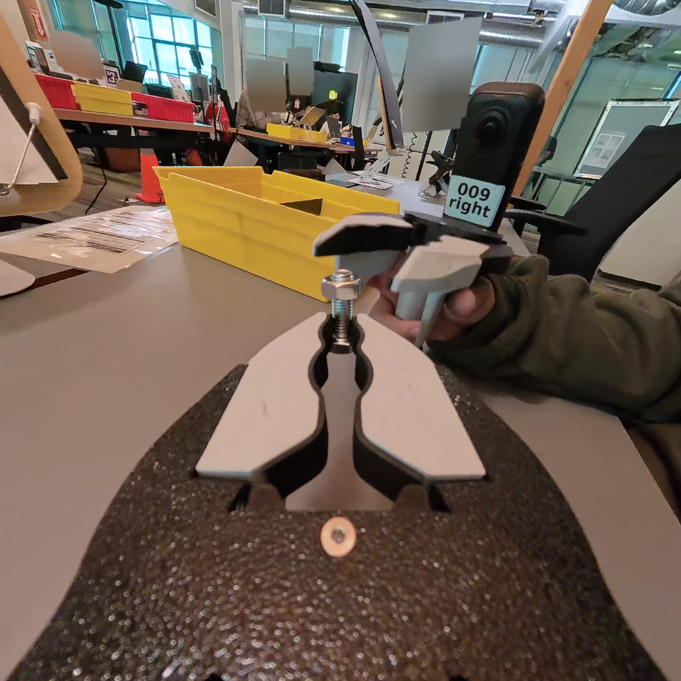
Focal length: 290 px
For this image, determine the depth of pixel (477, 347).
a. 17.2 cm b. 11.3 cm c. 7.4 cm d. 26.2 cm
d
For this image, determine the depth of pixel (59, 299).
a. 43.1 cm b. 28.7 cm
b
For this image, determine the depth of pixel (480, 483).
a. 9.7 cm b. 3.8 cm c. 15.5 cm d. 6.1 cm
d
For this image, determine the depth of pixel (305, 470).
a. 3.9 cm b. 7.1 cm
b
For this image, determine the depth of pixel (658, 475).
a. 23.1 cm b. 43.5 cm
a
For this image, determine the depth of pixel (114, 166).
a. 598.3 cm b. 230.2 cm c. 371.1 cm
c
